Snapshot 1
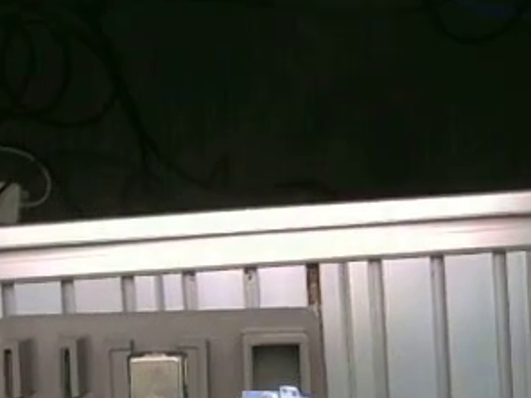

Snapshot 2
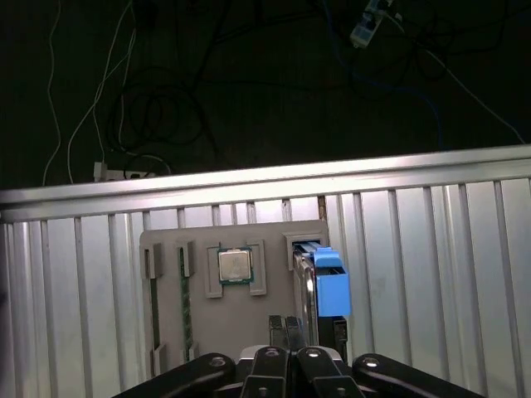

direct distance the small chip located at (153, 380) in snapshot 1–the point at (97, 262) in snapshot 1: 3.4 inches.
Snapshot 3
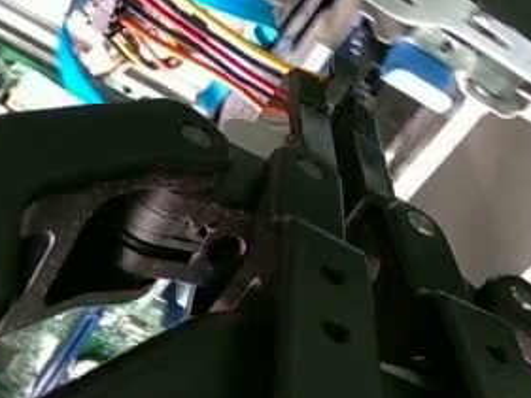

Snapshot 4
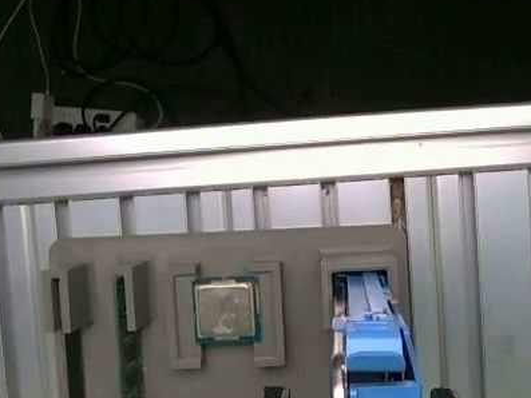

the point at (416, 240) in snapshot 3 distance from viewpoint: 4.8 inches.
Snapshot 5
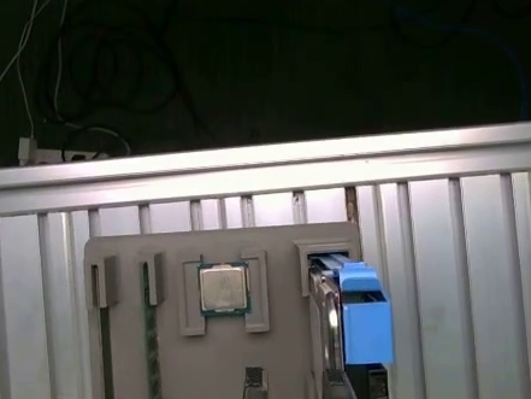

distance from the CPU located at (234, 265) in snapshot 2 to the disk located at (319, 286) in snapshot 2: 6.2 inches.
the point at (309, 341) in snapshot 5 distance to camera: 13.9 inches.
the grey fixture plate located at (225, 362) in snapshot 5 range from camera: 13.9 inches.
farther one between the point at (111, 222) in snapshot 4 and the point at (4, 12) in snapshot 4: The point at (4, 12) in snapshot 4.
